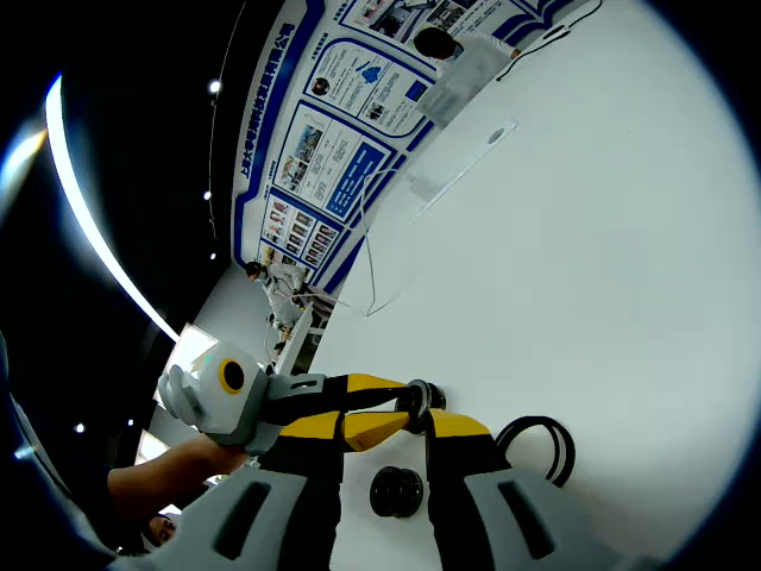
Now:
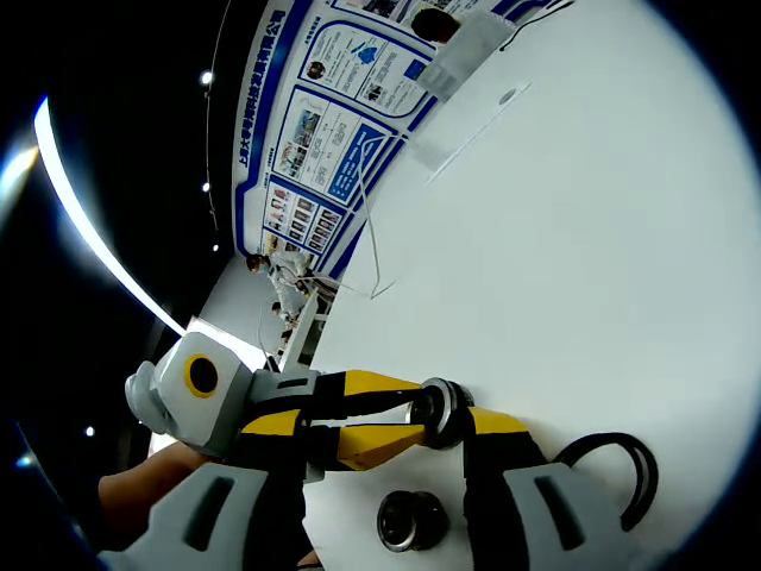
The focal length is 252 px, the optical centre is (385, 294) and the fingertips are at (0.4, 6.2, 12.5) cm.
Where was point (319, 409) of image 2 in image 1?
[327, 403]
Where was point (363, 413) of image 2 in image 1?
[362, 407]
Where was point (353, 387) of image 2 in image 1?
[354, 386]
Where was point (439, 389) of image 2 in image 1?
[419, 388]
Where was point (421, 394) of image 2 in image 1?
[406, 390]
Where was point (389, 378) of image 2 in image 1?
[382, 380]
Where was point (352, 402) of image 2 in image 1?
[353, 397]
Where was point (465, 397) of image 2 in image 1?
[439, 395]
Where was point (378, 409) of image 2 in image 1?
[374, 405]
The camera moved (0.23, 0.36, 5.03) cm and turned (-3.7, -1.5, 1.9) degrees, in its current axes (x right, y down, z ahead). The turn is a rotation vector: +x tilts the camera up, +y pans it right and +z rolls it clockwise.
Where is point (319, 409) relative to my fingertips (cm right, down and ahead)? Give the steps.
In image 1: (327, 403)
Lens distortion: small
Corrected for the turn = (327, 403) rotated by (3.7, 1.5, -1.9) degrees = (339, 385)
Parallax in y = 385 - 409 = -24 px
Pixels from centre = 385 - 294 = 91 px
Depth = (focal length * move down - pixels from centre * move ahead) / parallax = (252 * 0.36 - 91 * 5.03) / (-24) = (90.72 - 457.73) / (-24) = -367.01 / (-24) = 15.3 cm
Right of the camera ~ -4.4 cm
Down from the camera ~ 7.7 cm
From the fingertips = (right, down, depth) - fingertips = (-4.4, 7.7, 15.3) - (0.4, 6.2, 12.5) = (-4.8, 1.5, 2.8) cm
Is that point where the fingertips would close? no
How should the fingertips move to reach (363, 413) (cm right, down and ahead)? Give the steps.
In image 1: (362, 407)
Lens distortion: small
Corrected for the turn = (362, 407) rotated by (3.7, 1.5, -1.9) degrees = (373, 388)
Parallax in y = 388 - 413 = -25 px
Pixels from centre = 388 - 294 = 94 px
Depth = (focal length * move down - pixels from centre * move ahead) / parallax = (252 * 0.36 - 94 * 5.03) / (-25) = (90.72 - 472.82) / (-25) = -382.1 / (-25) = 15.3 cm
Right of the camera ~ -1.4 cm
Down from the camera ~ 7.8 cm
From the fingertips = (right, down, depth) - fingertips = (-1.4, 7.8, 15.3) - (0.4, 6.2, 12.5) = (-1.8, 1.6, 2.8) cm
Is that point where the fingertips would close? no
